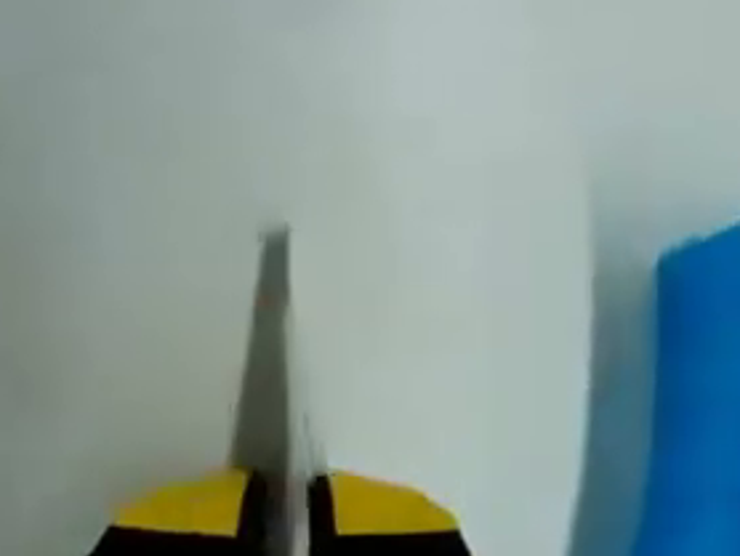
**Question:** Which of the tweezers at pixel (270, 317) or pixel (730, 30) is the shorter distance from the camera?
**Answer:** the tweezers at pixel (270, 317)

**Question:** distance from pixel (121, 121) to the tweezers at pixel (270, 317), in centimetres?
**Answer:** 6.4 centimetres

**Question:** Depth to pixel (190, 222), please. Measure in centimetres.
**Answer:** 13.3 centimetres

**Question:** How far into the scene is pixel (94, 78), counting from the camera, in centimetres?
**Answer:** 13.1 centimetres

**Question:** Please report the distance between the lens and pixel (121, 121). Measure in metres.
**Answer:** 0.132 metres

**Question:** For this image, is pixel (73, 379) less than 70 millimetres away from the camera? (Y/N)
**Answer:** N

